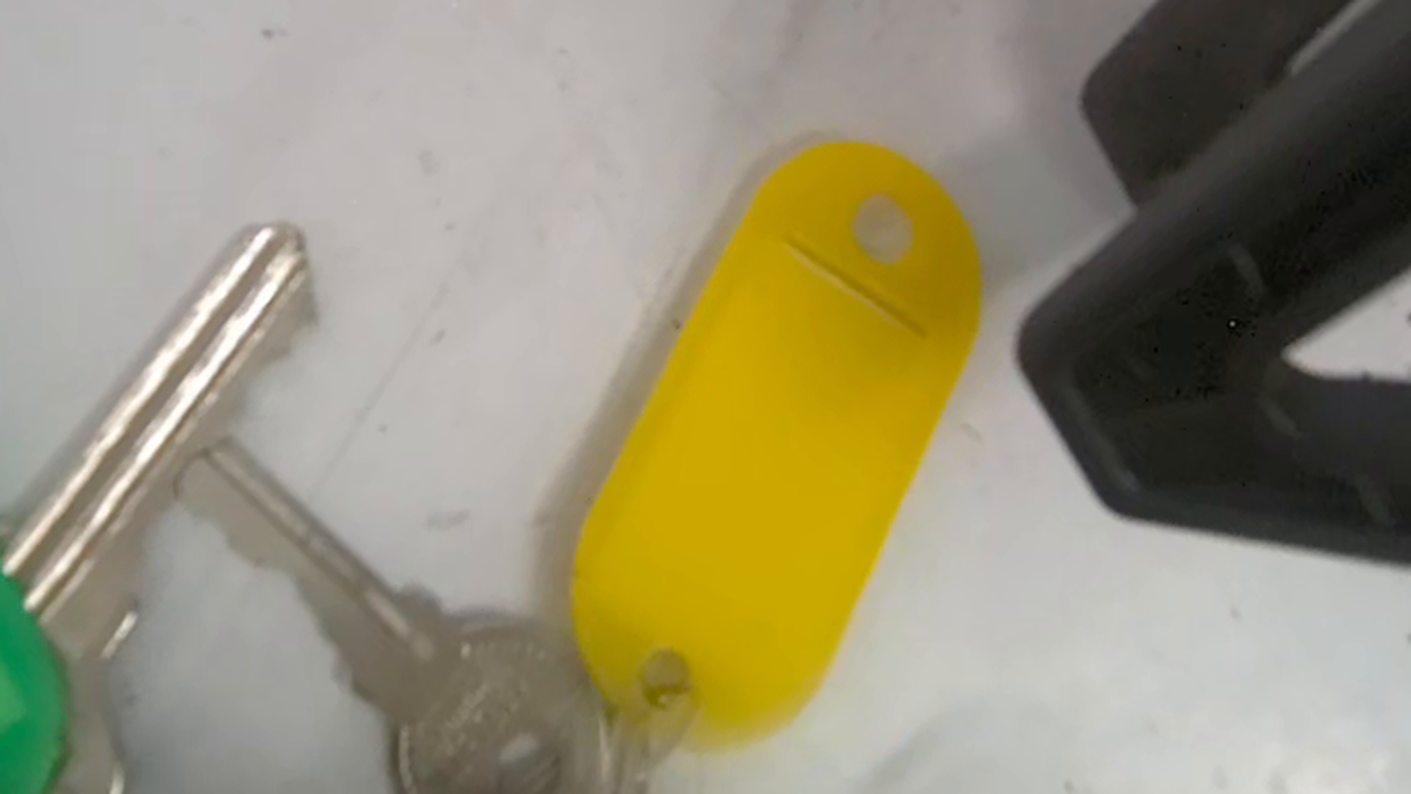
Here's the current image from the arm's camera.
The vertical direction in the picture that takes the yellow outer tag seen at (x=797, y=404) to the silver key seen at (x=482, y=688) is down.
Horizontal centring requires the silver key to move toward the right.
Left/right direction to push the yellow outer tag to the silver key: left.
